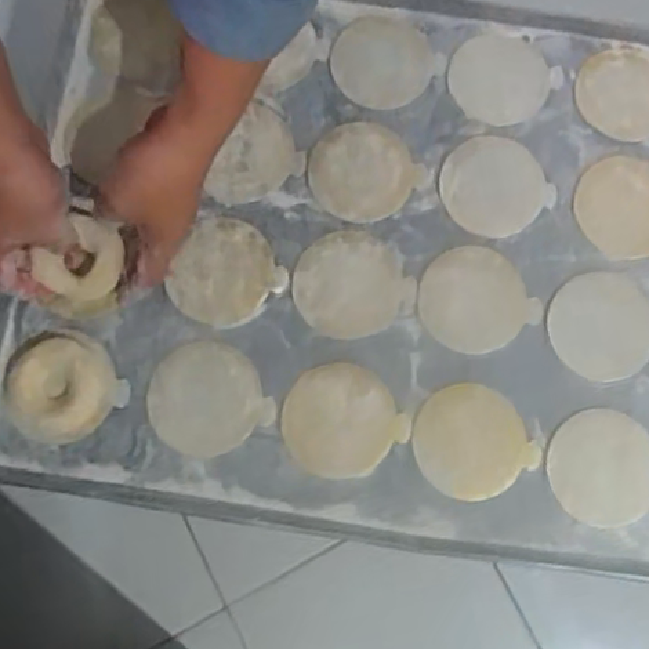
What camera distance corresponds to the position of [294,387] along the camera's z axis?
598 mm

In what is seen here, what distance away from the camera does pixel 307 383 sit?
599 millimetres

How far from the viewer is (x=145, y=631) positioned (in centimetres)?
101.4

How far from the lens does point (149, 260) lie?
0.532 metres

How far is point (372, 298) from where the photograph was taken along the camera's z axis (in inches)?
23.82

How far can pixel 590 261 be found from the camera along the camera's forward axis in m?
0.607

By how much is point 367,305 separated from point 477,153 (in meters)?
0.142

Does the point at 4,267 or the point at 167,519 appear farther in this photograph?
the point at 167,519

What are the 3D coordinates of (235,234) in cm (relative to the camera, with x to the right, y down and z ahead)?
(-6.5, -6.6, 61.3)

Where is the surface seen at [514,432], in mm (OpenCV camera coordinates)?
(132, 75, 587)

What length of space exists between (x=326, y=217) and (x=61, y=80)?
0.763ft

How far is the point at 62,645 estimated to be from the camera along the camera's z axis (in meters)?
0.941

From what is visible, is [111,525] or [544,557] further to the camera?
[111,525]

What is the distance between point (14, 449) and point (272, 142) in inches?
11.22

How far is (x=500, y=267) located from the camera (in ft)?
1.988

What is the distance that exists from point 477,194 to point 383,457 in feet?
0.668

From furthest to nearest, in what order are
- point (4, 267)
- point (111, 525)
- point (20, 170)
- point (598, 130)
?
1. point (111, 525)
2. point (598, 130)
3. point (4, 267)
4. point (20, 170)

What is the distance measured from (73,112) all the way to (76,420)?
23.2 cm

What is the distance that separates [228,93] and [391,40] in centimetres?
22.5

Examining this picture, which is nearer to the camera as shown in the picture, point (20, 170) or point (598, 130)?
point (20, 170)

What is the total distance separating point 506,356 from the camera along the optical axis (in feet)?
1.955

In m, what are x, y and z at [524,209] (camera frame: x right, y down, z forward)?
(0.148, -0.085, 0.611)

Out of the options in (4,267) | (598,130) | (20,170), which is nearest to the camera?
(20,170)
